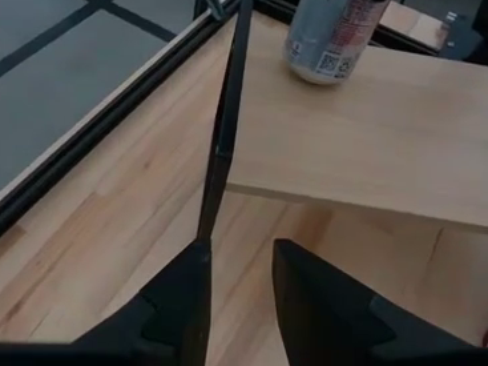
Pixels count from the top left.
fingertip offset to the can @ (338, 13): right: 8.9 cm; up: 6.7 cm; forward: 25.5 cm
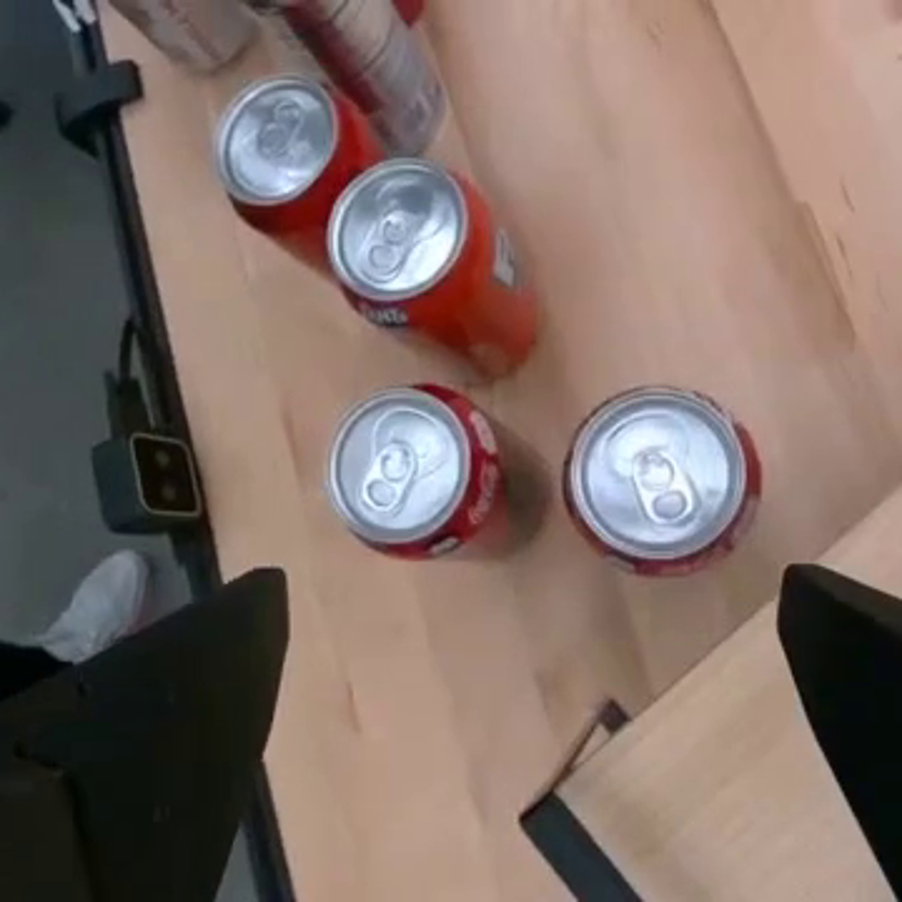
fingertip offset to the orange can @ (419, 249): left: 2.8 cm; up: 2.3 cm; forward: 20.5 cm
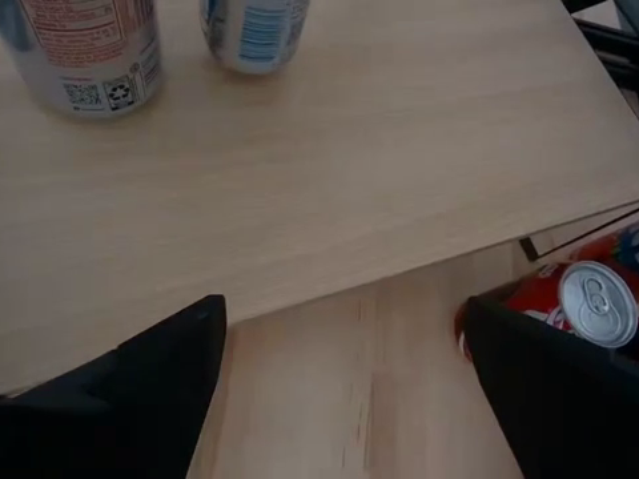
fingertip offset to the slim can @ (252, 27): left: 3.7 cm; up: 8.2 cm; forward: 12.3 cm
